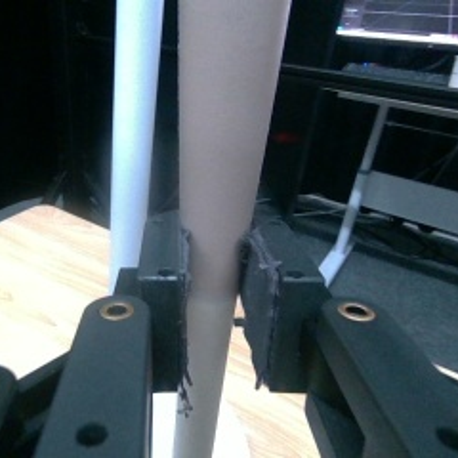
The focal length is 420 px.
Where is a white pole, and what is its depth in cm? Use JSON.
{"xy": [130, 111], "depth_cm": 16.9}
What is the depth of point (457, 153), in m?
1.554
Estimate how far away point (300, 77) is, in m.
1.047
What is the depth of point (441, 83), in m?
1.187
